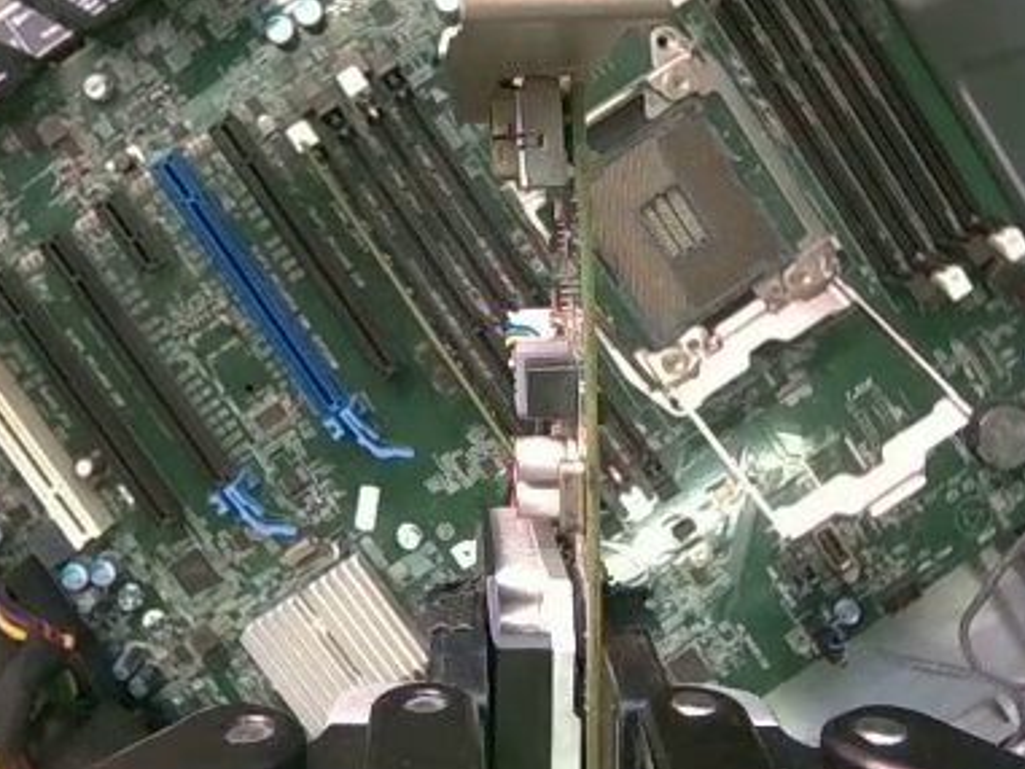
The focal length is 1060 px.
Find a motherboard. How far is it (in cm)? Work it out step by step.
Location: (200, 302)
Endpoints: (79, 603), (883, 3)
Span in pixels = sqrt((883 - 79)**2 + (603 - 3)**2) = 1003 px
True span ~ 30.4 cm
Depth = focal length * true span / span in pixels = 1060 * 30.4 / 1003 = 32.1 cm
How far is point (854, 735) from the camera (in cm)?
10.3
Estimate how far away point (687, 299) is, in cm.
32.2
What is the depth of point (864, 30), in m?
0.317
